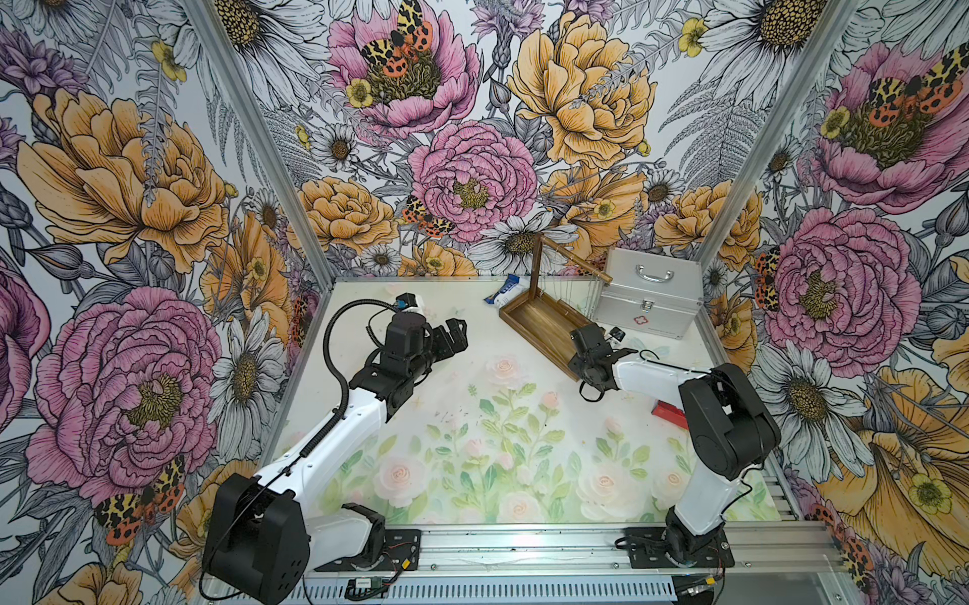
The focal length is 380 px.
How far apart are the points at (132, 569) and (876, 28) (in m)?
1.533
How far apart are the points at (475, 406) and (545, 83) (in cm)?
76.2
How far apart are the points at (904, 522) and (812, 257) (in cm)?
49.8
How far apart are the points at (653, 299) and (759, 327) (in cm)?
27.1
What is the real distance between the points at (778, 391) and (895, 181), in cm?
48.8
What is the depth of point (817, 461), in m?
0.803
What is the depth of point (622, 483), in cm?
84.1
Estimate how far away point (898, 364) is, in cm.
64.1
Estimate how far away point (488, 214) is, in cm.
108.9
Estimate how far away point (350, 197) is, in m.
1.048
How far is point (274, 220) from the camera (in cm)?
99.0
